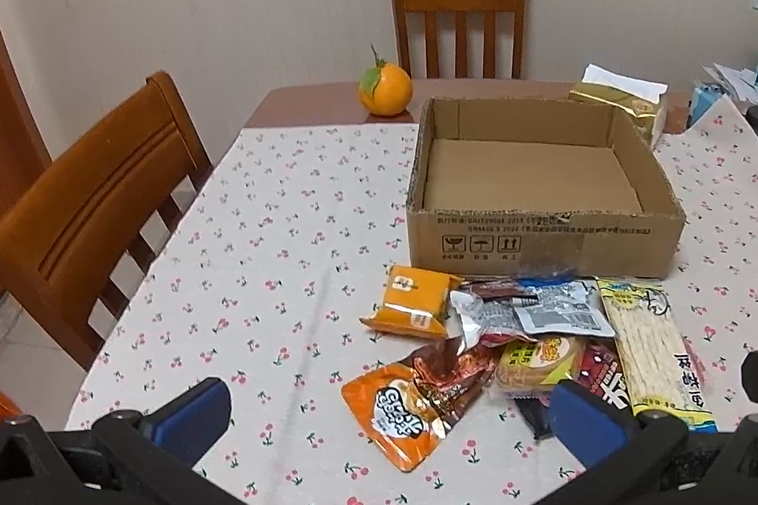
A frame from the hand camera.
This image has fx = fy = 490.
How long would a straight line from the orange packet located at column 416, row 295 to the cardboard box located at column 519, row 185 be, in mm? 213 millimeters
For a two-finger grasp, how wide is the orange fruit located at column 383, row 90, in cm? 7.6 centimeters
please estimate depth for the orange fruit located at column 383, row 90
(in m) Approximately 0.676 meters.
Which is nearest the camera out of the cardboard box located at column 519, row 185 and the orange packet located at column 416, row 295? The orange packet, I think.
